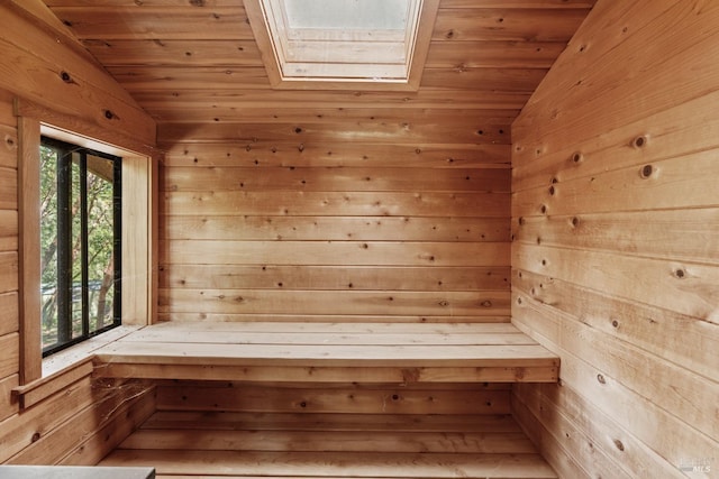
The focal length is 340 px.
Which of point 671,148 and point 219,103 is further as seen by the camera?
point 219,103

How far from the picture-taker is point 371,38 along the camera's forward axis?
1.55 meters

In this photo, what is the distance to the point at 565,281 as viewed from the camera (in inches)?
55.5

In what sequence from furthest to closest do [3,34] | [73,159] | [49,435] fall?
[73,159] > [49,435] > [3,34]

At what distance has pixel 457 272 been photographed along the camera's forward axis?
193 cm

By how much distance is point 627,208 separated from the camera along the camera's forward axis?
3.52 ft

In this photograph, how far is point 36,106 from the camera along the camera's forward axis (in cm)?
118

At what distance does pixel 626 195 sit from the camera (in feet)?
3.54

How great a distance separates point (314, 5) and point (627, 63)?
1212 mm

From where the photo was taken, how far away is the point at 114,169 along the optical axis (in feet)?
5.92

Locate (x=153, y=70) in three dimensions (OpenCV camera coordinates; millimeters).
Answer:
(-923, -759, 1519)

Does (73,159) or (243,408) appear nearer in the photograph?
(73,159)

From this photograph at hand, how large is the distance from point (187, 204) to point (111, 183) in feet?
1.22

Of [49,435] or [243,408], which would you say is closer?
[49,435]

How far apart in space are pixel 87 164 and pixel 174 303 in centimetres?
83

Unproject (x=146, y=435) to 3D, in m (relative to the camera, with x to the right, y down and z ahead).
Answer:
(-1.10, 1.02, 1.76)

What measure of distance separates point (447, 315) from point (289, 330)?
888 millimetres

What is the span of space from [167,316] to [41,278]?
74 centimetres

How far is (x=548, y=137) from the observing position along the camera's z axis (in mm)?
1536

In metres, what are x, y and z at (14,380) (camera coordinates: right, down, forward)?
(-1.17, 0.48, 1.15)

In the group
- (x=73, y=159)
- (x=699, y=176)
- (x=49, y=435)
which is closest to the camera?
(x=699, y=176)

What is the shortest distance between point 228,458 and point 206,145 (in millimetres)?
1618

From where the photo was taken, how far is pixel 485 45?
4.58 ft
